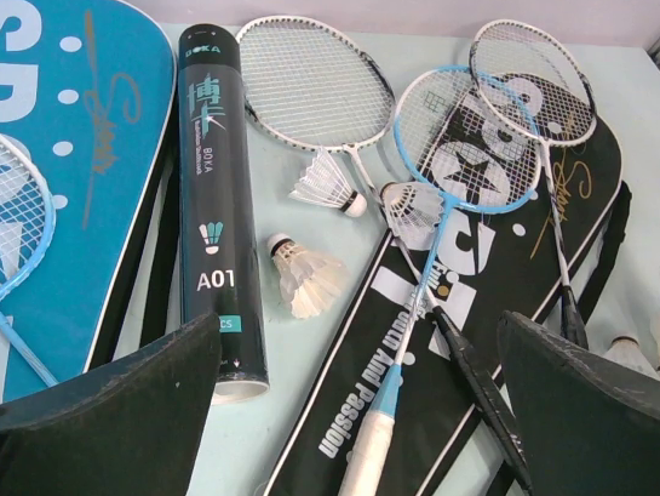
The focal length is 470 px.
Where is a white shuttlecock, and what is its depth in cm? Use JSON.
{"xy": [314, 278], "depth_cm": 40.7}
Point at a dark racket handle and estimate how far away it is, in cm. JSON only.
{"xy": [572, 325], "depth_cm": 48.4}
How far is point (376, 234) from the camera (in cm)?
50.2
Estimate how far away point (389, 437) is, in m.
0.377
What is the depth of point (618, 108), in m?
0.728
